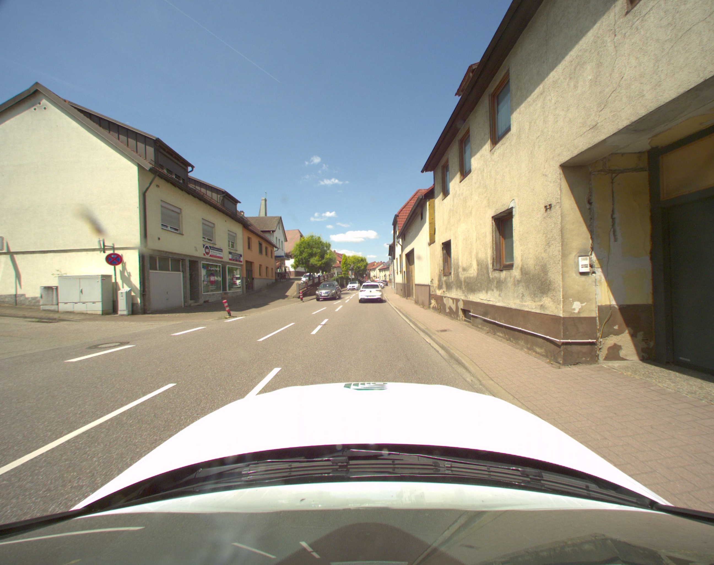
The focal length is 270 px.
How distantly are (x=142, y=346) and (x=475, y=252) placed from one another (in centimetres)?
912

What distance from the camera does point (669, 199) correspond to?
3.75 m

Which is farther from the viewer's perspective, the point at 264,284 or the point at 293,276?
the point at 293,276

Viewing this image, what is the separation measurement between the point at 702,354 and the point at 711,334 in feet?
0.91

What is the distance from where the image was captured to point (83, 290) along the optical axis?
11.9 m

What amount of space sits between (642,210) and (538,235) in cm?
138

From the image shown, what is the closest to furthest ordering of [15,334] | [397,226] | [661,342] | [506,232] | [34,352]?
[661,342]
[506,232]
[34,352]
[15,334]
[397,226]

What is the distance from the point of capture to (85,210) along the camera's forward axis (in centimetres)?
1261

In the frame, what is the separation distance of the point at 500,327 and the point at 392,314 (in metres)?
6.55

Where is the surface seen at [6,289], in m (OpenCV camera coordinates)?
(-17.13, 0.42, 12.87)

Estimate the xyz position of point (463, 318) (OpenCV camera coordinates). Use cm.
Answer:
(316, 116, 834)

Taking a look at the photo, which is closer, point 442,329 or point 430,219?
point 442,329

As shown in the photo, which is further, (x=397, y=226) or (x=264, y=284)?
(x=264, y=284)

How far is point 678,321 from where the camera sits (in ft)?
12.5

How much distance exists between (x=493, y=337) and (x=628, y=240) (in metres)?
2.88

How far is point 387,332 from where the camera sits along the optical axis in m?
8.00

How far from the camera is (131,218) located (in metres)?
12.5

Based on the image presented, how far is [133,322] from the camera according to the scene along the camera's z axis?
11.1 meters

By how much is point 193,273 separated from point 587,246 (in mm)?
20031

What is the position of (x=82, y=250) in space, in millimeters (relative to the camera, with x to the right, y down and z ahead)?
(-13222, -1430, 12623)

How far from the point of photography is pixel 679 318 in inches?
148

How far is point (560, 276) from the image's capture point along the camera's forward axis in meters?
4.13

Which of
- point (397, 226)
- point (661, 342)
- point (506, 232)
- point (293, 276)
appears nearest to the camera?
point (661, 342)
